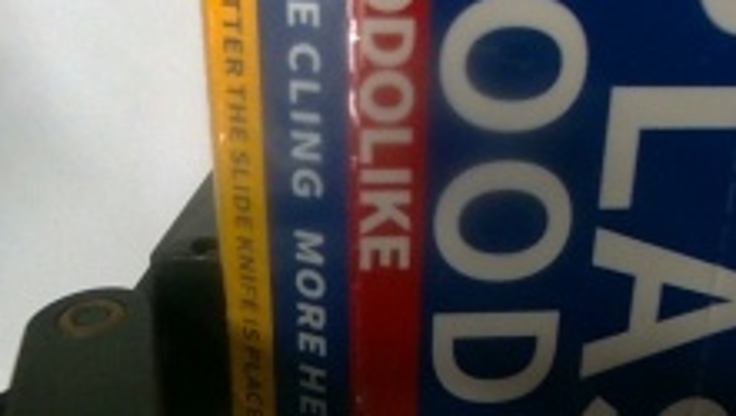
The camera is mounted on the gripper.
Question: Range to pixel (331,377)?
Answer: 6.9 centimeters.

Question: I want to know how far pixel (158,351) is from the camera.
Answer: 7.2 centimeters.

Question: Locate the box and estimate the distance from the camera (cm).
Answer: (571,158), 5.9 centimeters

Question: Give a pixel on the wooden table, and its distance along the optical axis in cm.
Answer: Not in this picture.

